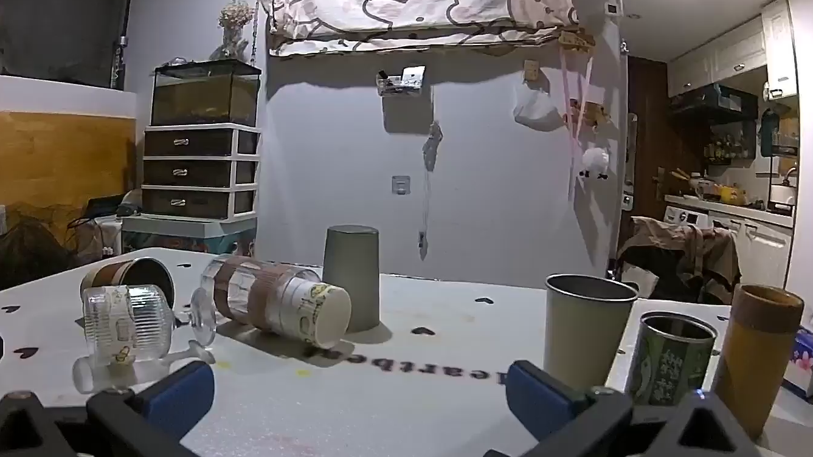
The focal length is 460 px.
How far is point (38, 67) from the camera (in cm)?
110.5
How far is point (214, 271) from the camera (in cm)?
50.8
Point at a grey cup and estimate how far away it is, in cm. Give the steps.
Position in the image: (352, 259)
Endpoints: (350, 225), (351, 331)
Size in the image = sqrt((351 - 350)^2 + (331 - 225)^2) = 106 px
Physical size ≈ 12.3 cm
Distance from the camera = focal length * physical size / size in the image = 460 * 12.3 / 106 = 53.4 cm
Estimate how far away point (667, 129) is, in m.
2.845
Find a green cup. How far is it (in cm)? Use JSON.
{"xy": [673, 352], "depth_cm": 29.0}
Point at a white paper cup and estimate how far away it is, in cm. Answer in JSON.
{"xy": [588, 312], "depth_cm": 32.3}
